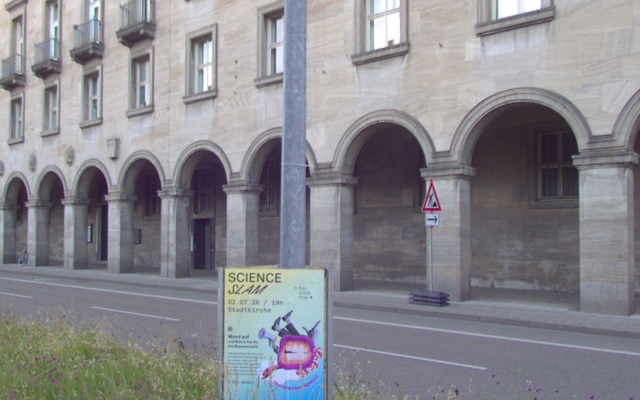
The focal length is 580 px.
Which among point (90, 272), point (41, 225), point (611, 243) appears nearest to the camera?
point (611, 243)

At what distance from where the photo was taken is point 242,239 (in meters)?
19.1

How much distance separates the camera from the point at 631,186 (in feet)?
42.1

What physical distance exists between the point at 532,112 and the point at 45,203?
22842mm

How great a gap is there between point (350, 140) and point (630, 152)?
6.92 metres

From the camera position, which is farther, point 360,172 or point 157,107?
point 157,107

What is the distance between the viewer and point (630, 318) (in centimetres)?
1239

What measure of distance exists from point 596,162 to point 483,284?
233 inches

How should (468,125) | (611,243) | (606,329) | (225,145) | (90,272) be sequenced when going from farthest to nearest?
1. (90,272)
2. (225,145)
3. (468,125)
4. (611,243)
5. (606,329)

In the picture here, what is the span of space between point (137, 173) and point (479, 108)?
1477cm

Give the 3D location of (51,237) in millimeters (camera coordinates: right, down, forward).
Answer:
(-16165, 2215, 33221)

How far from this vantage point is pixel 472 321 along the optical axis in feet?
41.3

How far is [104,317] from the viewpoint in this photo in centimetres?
1127

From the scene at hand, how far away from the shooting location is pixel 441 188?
15.1 metres

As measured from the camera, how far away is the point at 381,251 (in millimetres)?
20042

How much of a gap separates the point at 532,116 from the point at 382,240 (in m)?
6.05

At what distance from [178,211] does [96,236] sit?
36.3 feet

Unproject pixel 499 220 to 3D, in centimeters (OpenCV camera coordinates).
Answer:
(527, 61, 1777)

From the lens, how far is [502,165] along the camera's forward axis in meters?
17.8

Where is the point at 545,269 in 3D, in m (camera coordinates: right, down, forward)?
(6.28, 1.90, 16.91)

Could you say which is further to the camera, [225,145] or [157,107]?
[157,107]

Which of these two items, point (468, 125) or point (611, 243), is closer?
point (611, 243)

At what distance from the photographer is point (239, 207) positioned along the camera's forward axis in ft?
63.5
